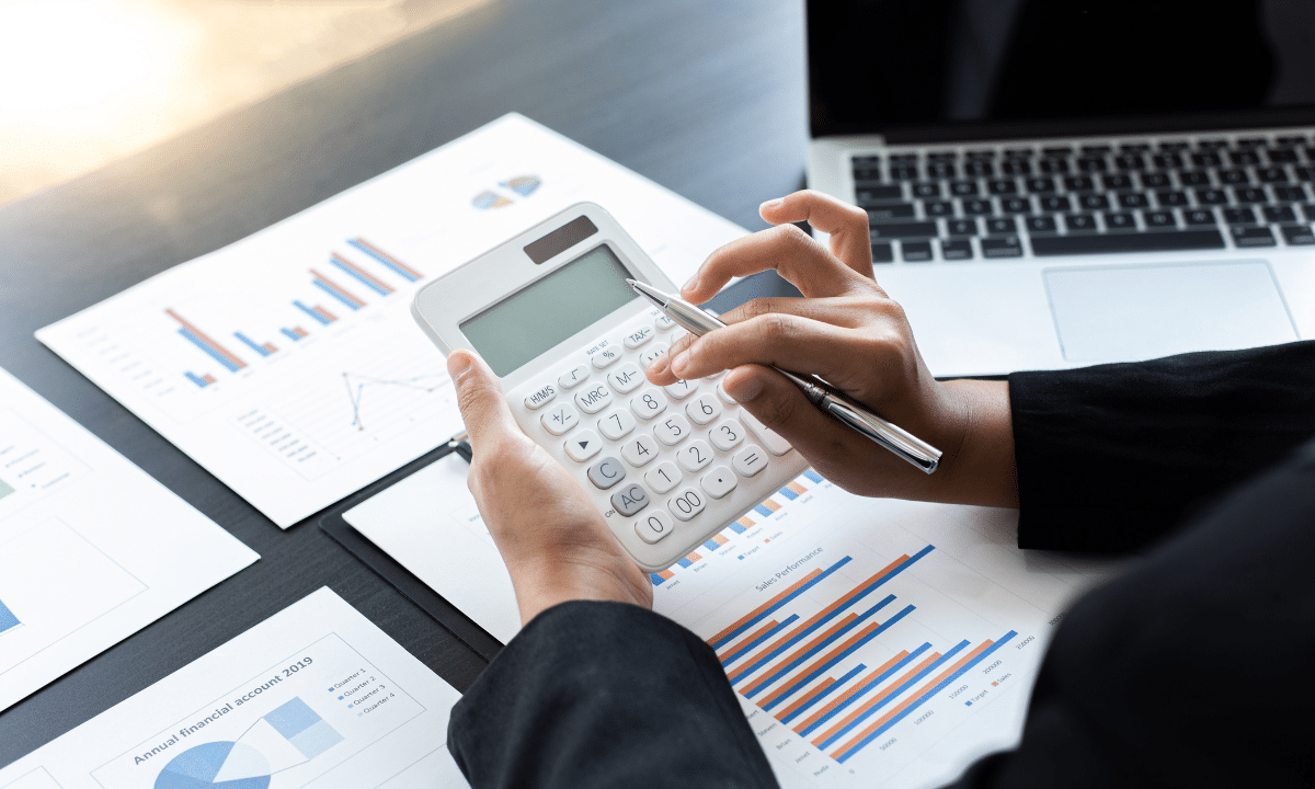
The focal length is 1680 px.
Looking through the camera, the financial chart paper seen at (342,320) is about 31.4 in away.
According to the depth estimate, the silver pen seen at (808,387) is 24.5 in from the camera.
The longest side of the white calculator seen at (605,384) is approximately 5.6 in.
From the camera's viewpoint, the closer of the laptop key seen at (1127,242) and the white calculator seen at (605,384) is the white calculator.
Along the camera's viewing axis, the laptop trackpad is 29.8 in out.
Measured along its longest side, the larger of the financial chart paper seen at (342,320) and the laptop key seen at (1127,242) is the financial chart paper.
